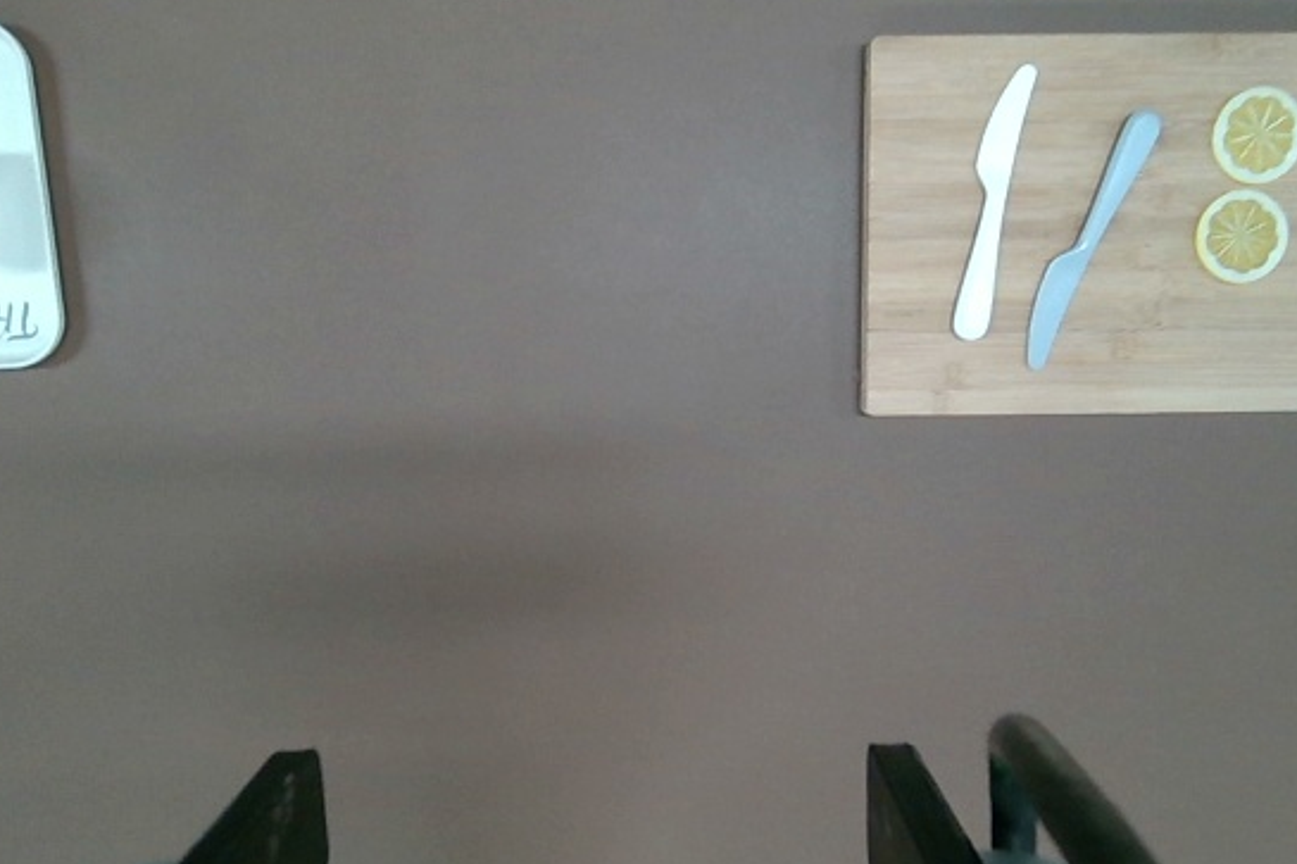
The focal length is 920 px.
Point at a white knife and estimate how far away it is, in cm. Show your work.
Location: (1000, 136)
Endpoints: (964, 339), (1015, 75)
Span in pixels = sqrt((1015 - 964)^2 + (339 - 75)^2) = 269 px
True span ≈ 16.6 cm
Distance from the camera = focal length * true span / span in pixels = 920 * 16.6 / 269 = 56.8 cm
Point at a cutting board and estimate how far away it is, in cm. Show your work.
Location: (1160, 336)
Endpoints: (1128, 36), (1128, 410)
Span in pixels = 410 - 36 = 374 px
True span ≈ 23.6 cm
Distance from the camera = focal length * true span / span in pixels = 920 * 23.6 / 374 = 58.1 cm
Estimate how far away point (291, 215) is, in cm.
59.6
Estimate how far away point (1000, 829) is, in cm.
11.1
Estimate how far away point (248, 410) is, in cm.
61.1
